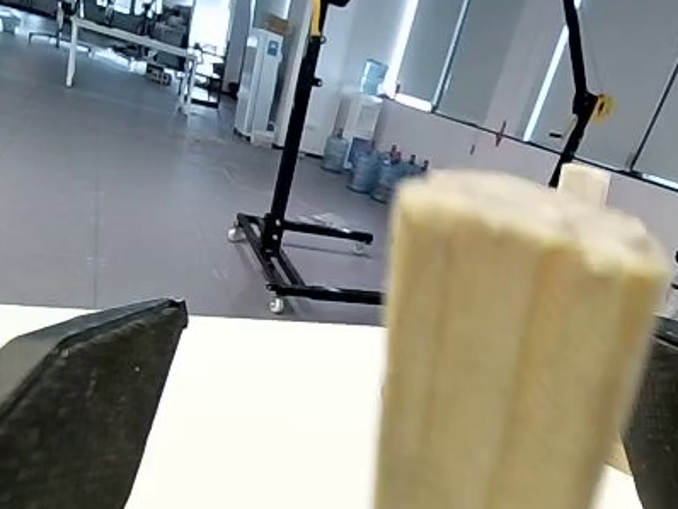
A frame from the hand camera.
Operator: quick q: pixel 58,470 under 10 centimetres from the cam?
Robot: Yes.
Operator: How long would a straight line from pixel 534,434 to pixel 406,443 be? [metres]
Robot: 0.019 metres.
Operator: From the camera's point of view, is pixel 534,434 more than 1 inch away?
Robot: Yes.
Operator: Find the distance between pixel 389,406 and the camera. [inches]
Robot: 2.9 inches.
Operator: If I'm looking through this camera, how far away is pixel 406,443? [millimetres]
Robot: 75 millimetres.
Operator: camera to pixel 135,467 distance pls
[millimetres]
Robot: 85 millimetres.
